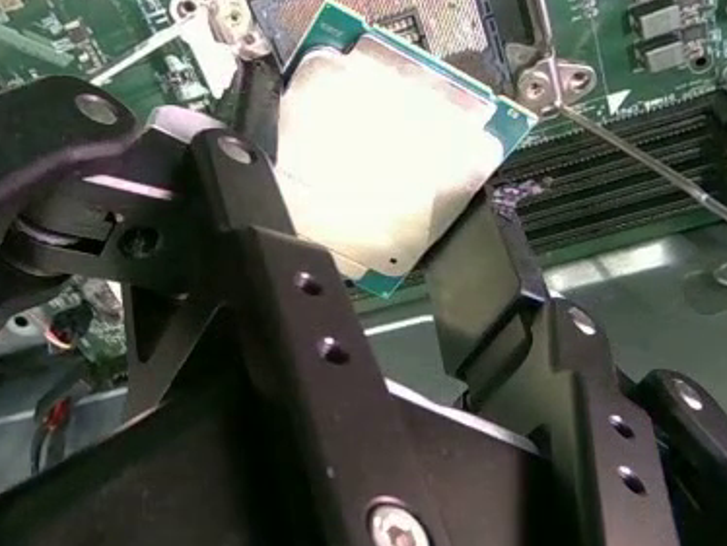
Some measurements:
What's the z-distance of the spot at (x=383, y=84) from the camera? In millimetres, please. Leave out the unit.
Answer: 136
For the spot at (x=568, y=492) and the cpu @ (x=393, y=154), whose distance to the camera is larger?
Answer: cpu @ (x=393, y=154)
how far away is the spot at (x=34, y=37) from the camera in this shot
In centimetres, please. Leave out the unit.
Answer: 20.4
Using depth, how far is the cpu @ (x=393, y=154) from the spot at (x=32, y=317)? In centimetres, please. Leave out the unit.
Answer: 19.8
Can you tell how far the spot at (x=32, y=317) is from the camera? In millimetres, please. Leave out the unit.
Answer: 287
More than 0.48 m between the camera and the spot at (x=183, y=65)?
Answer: No
